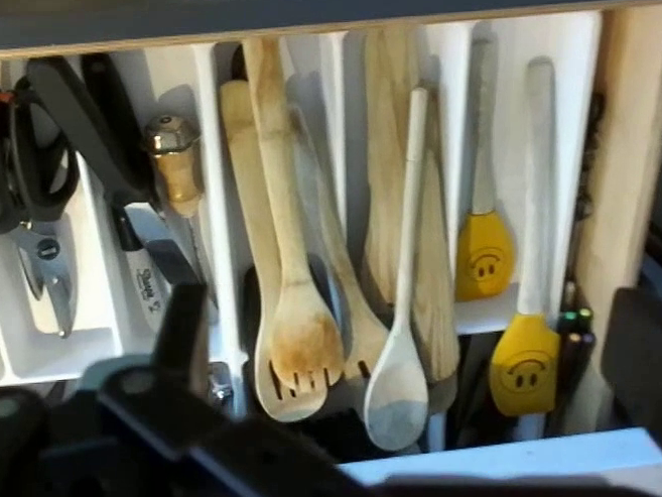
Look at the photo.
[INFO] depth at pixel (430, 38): 553 millimetres
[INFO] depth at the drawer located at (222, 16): 420 millimetres
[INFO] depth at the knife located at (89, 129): 484 millimetres
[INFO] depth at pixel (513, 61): 586 millimetres
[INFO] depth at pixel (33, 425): 100 millimetres
